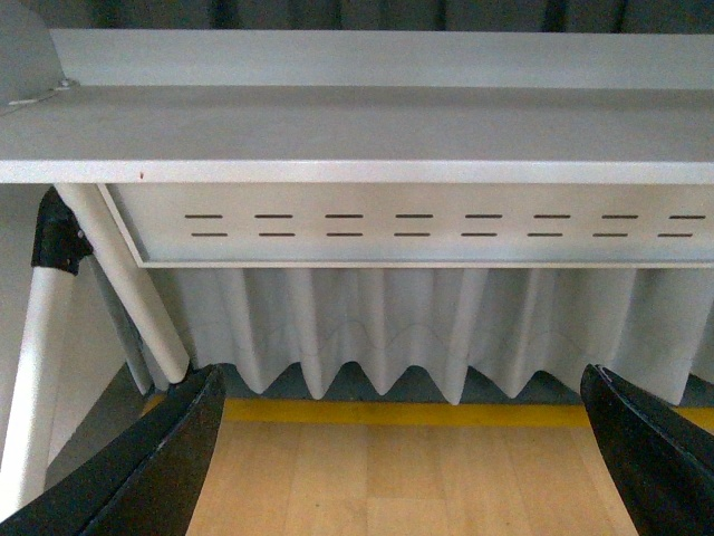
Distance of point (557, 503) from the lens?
Somewhere near 66.1cm.

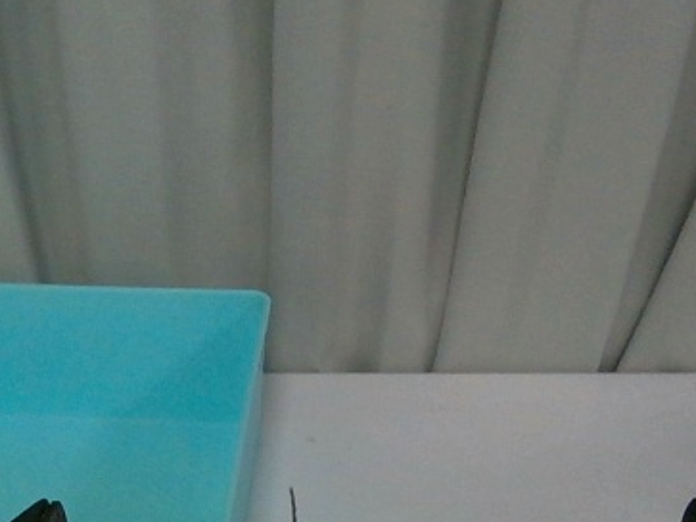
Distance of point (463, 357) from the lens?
Somewhere near 59.2cm.

